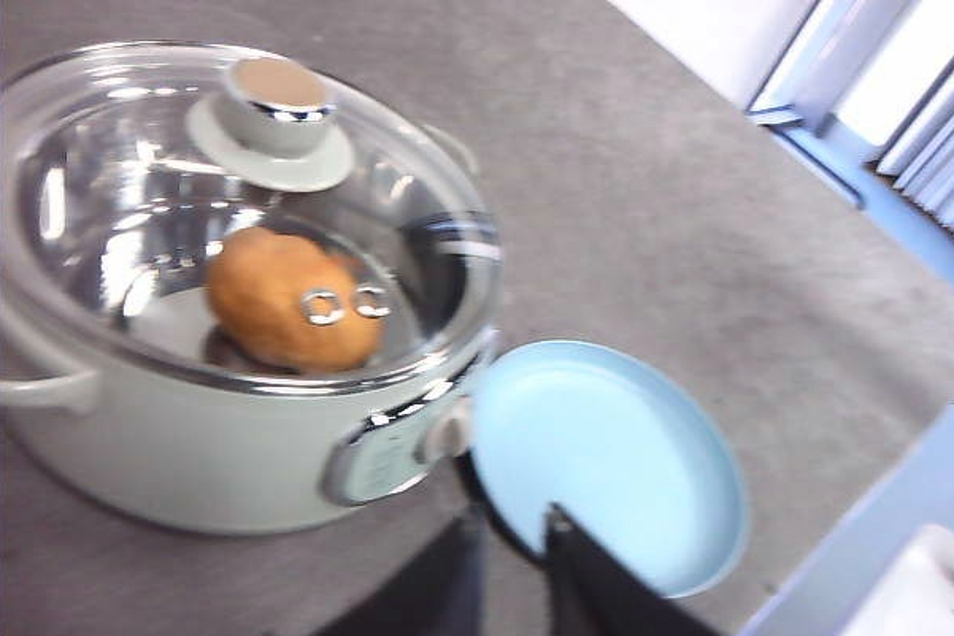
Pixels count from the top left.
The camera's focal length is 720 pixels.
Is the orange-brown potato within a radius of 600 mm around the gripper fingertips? yes
